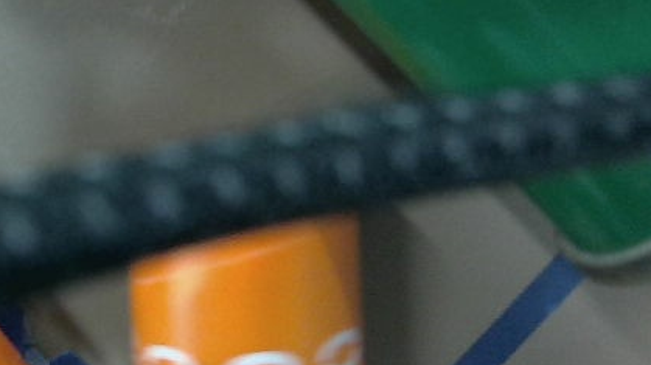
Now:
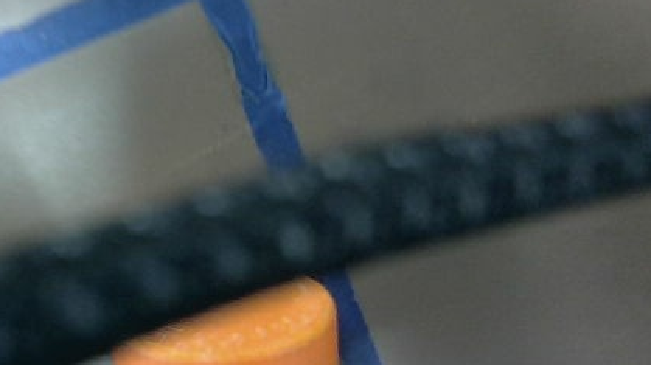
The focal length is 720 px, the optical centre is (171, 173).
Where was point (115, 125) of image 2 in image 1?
out of view
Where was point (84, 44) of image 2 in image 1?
out of view
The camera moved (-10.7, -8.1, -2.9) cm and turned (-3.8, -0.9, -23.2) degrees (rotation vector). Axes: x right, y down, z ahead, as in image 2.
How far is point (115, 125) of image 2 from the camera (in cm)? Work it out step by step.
Same point in image 1: out of view, so can't triangulate
Depth: about 17.9 cm
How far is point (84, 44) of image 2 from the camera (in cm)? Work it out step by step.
Same point in image 1: out of view, so can't triangulate
Depth: about 17.4 cm
